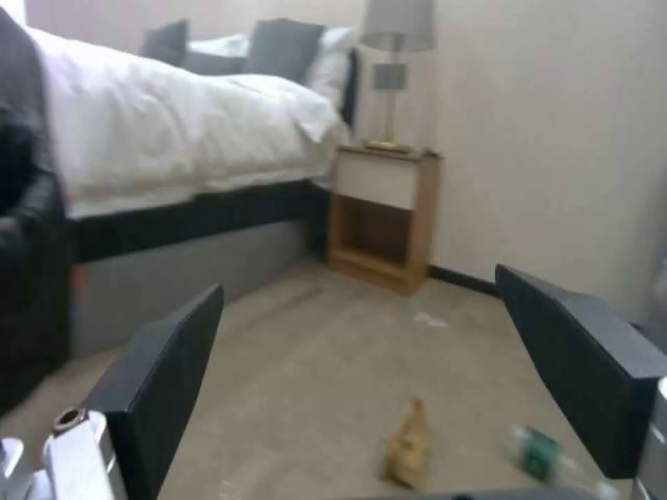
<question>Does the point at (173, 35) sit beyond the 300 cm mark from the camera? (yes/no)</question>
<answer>No</answer>
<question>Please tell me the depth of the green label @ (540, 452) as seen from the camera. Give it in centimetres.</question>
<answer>Roughly 65.8 cm.</answer>
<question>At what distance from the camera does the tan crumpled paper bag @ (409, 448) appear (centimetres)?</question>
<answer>The tan crumpled paper bag @ (409, 448) sits about 64.3 cm away.</answer>
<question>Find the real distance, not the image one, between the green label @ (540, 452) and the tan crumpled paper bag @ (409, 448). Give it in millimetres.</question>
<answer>Around 260 mm.</answer>
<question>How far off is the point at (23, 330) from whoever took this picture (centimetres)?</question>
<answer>32.5 cm from the camera.</answer>
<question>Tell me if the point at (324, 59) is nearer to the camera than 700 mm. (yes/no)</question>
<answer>No</answer>
